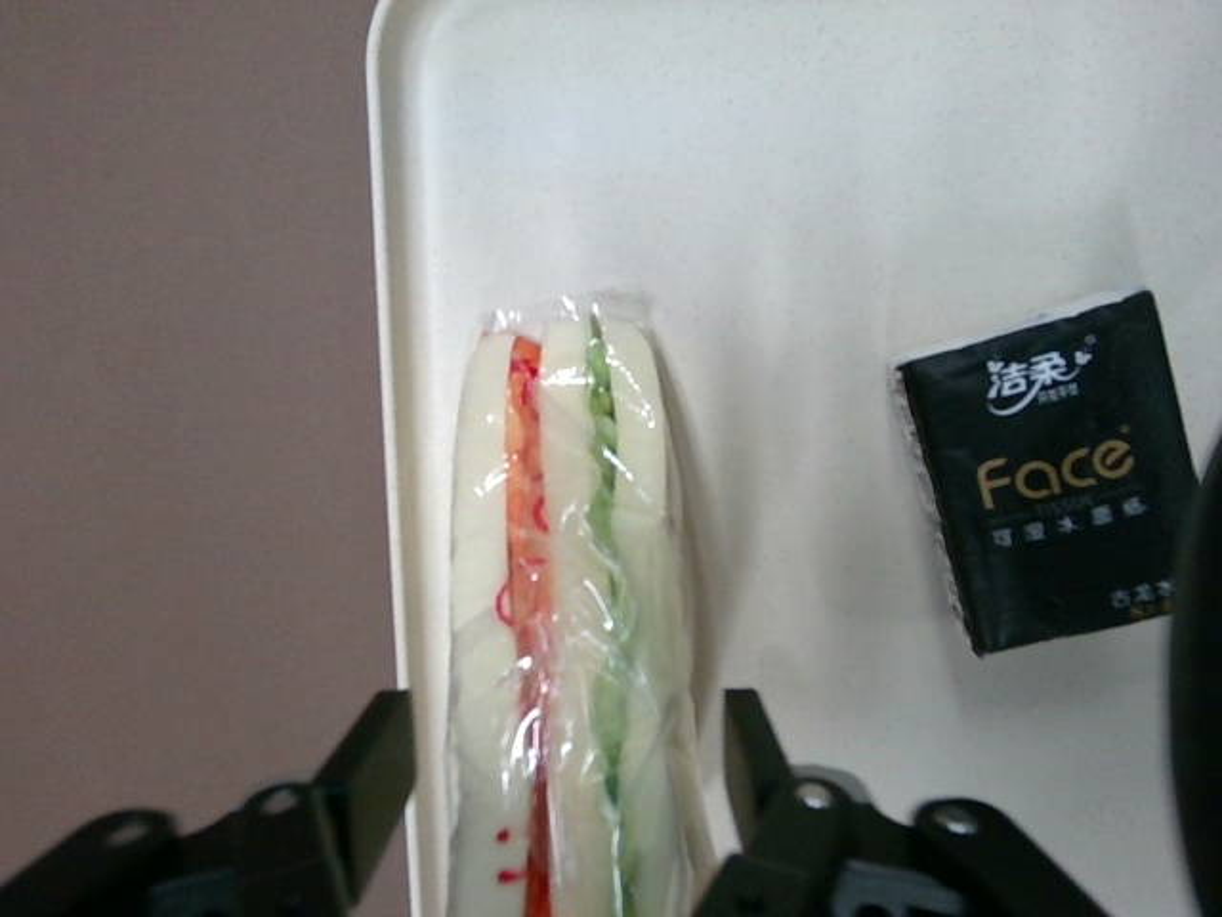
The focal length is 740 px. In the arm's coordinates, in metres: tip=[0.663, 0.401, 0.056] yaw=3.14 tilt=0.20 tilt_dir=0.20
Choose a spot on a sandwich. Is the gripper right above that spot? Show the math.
Sandwich: at (569, 633)
Spot straight below the gripper: (573, 712)
Offset right in the picture ≈ -0.001 m
Offset up in the picture ≈ 0.016 m
Picture right, in the arm's axes = (cos(yaw), sin(yaw)) = (cos(3.14), sin(3.14)) = (-1.000, 0.002)
Picture up, in the arm's axes = (-sin(yaw), cos(yaw)) = (-0.002, -1.000)
Move = offset right × picture right + offset up × picture up = -0.001 × (-1.000, 0.002) + 0.016 × (-0.002, -1.000) = (0.001, -0.016) m
Target = tip + move = (0.663, 0.401) + (0.001, -0.016) = (0.664, 0.385) m
Distance to move = √(0.001² + (-0.016)²) = 0.016 m
Lined up (within 0.02 m)? 0.016 < 0.02, so yes
